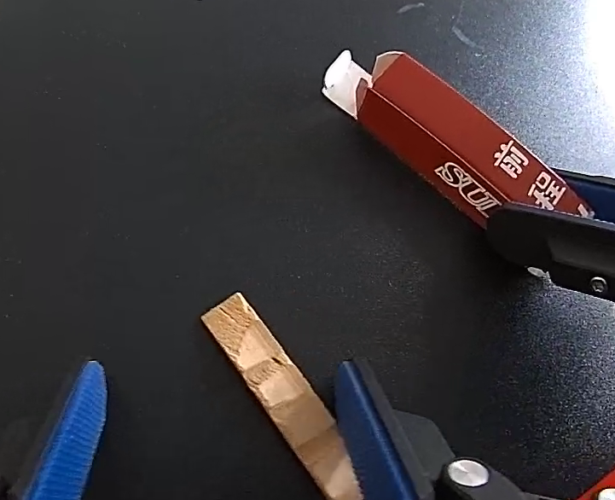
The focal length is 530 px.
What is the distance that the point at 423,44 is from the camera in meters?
0.189

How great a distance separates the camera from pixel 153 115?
15.5 cm

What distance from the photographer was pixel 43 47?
0.163 metres

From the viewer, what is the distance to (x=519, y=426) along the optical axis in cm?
13.0

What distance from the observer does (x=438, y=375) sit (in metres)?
0.133

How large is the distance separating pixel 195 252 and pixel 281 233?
0.95 inches

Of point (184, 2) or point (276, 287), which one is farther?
point (184, 2)

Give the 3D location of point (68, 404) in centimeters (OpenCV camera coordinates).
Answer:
(-4.6, 3.1, 9.2)

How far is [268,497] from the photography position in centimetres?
11.4

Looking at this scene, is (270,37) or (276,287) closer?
(276,287)

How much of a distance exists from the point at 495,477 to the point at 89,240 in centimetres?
11.4

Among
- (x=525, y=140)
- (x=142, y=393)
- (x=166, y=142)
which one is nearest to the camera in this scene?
(x=142, y=393)

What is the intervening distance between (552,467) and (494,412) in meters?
0.025

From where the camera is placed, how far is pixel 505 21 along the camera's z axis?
0.679 feet

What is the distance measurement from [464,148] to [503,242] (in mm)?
29

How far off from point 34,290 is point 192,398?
51mm

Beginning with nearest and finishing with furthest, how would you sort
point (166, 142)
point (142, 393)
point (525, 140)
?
point (142, 393), point (166, 142), point (525, 140)

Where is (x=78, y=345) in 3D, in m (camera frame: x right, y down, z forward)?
(-0.057, 0.024, 0.121)

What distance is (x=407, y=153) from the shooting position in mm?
158

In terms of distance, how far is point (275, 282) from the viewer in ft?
0.451

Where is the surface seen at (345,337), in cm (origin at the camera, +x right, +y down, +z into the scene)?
(1.0, 2.2, 13.4)

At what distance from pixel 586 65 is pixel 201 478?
223mm

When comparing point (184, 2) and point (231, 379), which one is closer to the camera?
point (231, 379)
